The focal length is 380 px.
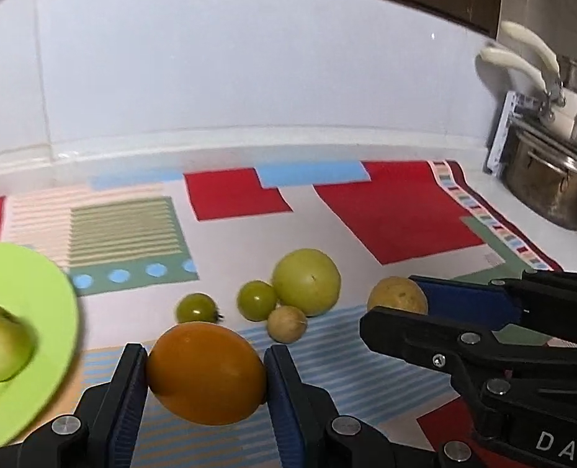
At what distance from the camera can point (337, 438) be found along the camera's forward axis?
2.95 inches

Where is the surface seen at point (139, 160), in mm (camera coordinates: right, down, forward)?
(-164, -85, 400)

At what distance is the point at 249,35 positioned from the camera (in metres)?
0.389

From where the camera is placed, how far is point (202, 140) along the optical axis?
0.432m

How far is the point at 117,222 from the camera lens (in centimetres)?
34.6

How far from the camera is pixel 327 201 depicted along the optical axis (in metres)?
0.442

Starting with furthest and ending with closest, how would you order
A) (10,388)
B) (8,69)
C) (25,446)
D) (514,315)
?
(8,69) > (10,388) > (514,315) > (25,446)

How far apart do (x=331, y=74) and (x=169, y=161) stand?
23.4 centimetres

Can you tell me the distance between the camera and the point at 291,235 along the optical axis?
37.8 cm

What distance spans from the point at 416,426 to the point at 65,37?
1.489 ft

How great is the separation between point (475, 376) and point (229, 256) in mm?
259

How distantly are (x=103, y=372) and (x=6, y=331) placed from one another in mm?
68

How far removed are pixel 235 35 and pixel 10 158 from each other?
291 millimetres

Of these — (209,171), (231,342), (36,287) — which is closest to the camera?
(231,342)

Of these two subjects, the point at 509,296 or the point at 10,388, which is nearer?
the point at 509,296

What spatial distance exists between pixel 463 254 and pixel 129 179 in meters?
0.385

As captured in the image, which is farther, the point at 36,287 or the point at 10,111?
the point at 10,111

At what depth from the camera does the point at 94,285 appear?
0.894ft

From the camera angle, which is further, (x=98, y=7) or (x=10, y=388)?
(x=98, y=7)

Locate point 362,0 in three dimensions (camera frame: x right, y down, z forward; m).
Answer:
(0.108, -0.293, 0.416)

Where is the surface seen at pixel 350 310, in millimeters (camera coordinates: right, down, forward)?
(51, 60, 300)

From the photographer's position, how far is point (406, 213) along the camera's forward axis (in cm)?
45.1

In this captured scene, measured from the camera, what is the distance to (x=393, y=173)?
521 mm
